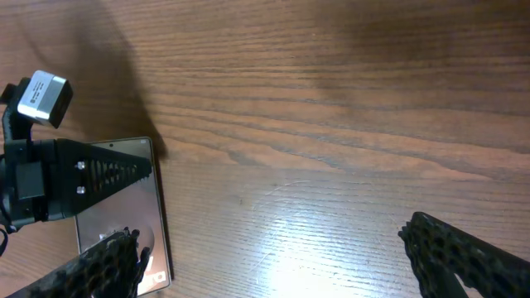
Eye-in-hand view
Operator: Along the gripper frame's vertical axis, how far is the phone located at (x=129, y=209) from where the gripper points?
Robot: down 11.0 centimetres
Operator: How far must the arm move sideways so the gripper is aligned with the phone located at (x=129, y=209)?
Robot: left 14.5 centimetres
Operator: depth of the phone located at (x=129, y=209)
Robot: 29.0 centimetres
